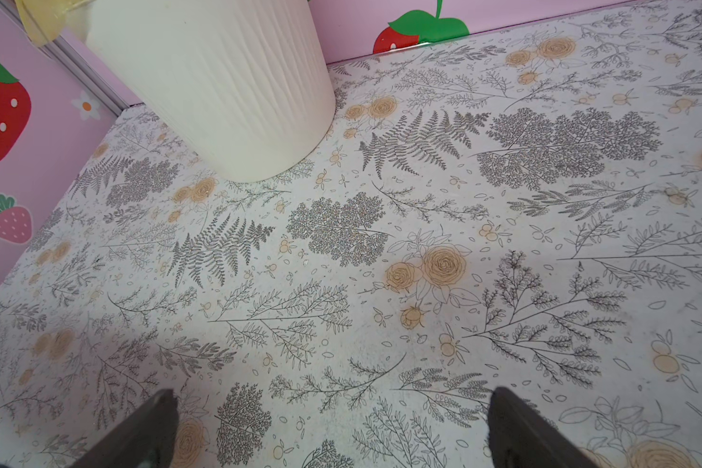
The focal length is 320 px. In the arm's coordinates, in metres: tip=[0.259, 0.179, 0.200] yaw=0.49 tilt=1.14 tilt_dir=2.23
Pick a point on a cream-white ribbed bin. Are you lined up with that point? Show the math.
Cream-white ribbed bin: at (200, 29)
Going straight down, the gripper lands at: (416, 450)
Offset right in the picture ≈ -0.117 m
Offset up in the picture ≈ 0.288 m
Picture right, in the arm's axes = (cos(yaw), sin(yaw)) = (cos(0.49), sin(0.49)) = (0.882, 0.471)
Picture up, in the arm's axes = (-sin(yaw), cos(yaw)) = (-0.471, 0.882)
Move = offset right * picture right + offset up * picture up = -0.117 * (0.882, 0.471) + 0.288 * (-0.471, 0.882) = (-0.239, 0.199) m
Goal = tip + move = (0.259, 0.179) + (-0.239, 0.199) = (0.020, 0.378) m
Length of the move = sqrt((-0.239)^2 + 0.199^2) = 0.311 m
Lined up (within 0.02 m)? 0.311 >= 0.02, so no
